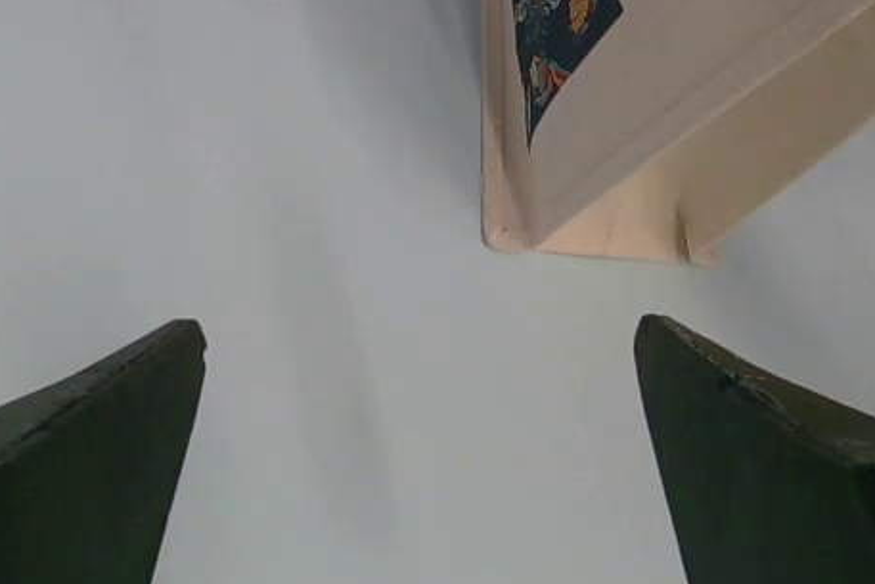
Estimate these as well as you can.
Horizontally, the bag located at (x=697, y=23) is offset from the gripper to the right.
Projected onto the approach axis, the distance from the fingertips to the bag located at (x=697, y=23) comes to 152 millimeters.
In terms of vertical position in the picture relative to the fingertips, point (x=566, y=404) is further down.
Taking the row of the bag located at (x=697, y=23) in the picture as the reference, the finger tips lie below it.
